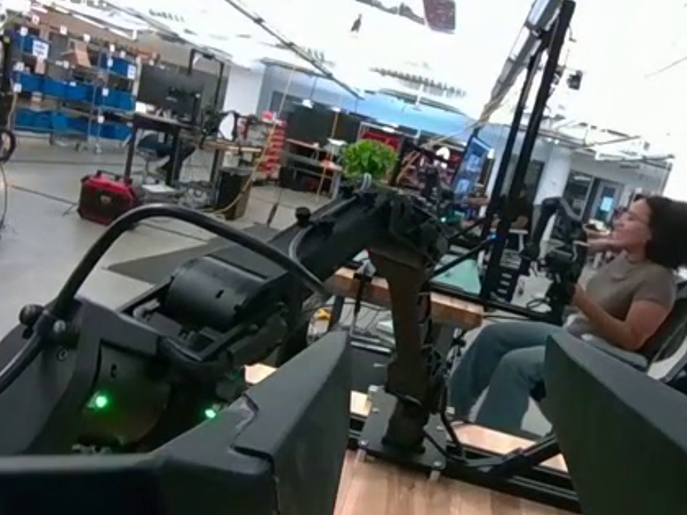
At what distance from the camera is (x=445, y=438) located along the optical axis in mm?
745

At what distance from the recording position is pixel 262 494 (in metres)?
0.058

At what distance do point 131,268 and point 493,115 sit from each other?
3421mm

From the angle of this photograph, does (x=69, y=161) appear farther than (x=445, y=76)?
Yes

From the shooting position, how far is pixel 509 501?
2.261 ft

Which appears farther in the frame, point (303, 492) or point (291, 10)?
point (291, 10)

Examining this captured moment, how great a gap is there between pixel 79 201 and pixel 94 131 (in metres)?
1.390

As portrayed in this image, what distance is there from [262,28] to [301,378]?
5.716 meters

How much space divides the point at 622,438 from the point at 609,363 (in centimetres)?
1.7

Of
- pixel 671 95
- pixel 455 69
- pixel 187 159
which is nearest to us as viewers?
pixel 671 95

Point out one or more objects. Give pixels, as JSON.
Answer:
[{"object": "person", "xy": [632, 280]}]

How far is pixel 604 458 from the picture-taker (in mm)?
75

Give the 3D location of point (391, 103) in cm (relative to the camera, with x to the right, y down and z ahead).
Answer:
(49.3, -153.0, 528.6)

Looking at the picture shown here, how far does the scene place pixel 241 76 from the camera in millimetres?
5429

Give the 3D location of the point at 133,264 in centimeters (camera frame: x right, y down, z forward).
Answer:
(-137.6, 4.6, 372.0)

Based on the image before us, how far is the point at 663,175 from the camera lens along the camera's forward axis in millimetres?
4521

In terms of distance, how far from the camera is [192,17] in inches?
211.56

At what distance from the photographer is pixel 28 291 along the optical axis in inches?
118.17
